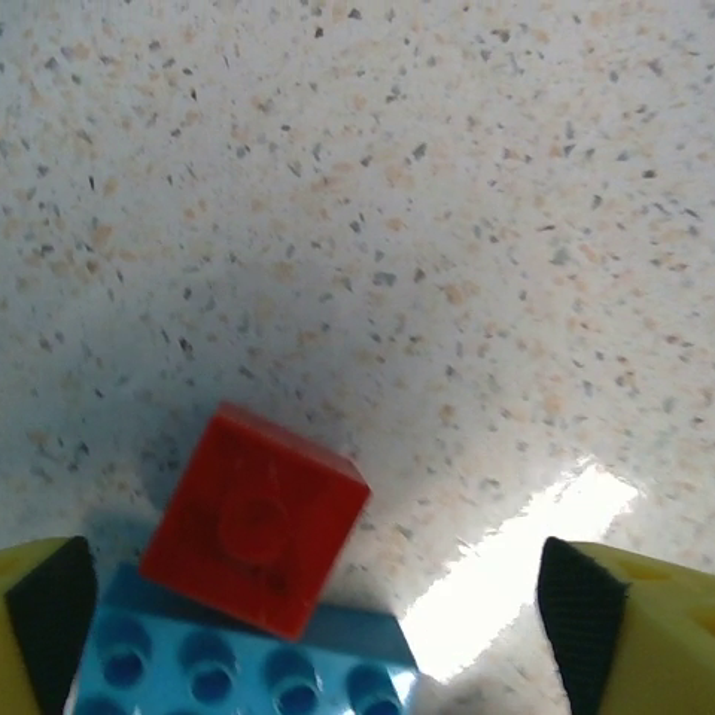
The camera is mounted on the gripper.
- hand lined up w/ the light blue brick located at (249,663) to within 1.2 centimetres? (Y/N)
= N
- Tell me the sideways offset of the red brick located at (256,517) relative to the end effector. Measure in centimetres. No need to be exact. Count right as positive.
= -1
- How far should the end effector advance along its axis to be level with the red brick located at (256,517)? Measure in centimetres. No need to be exact.
= 1
